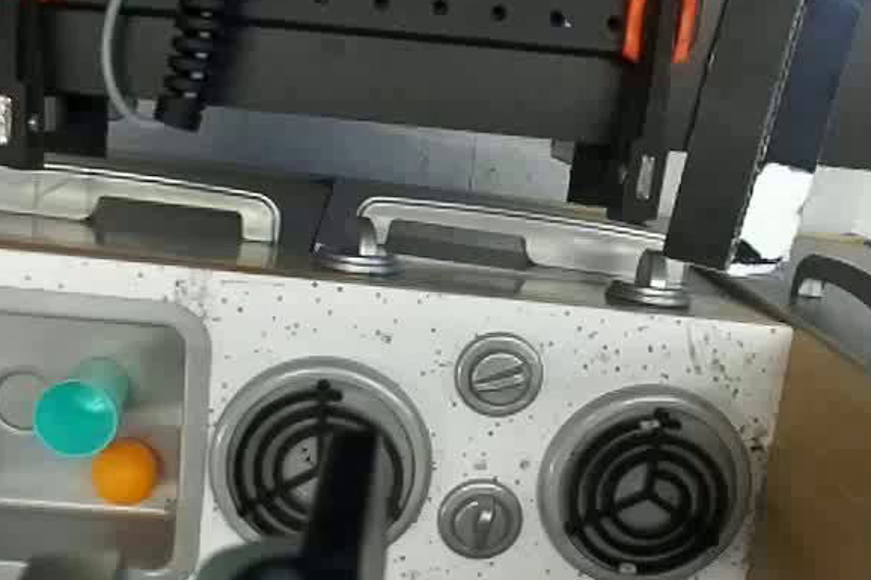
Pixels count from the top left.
Input: How wide does the hand have to open to take the blue cup?
Output: 6.3 cm
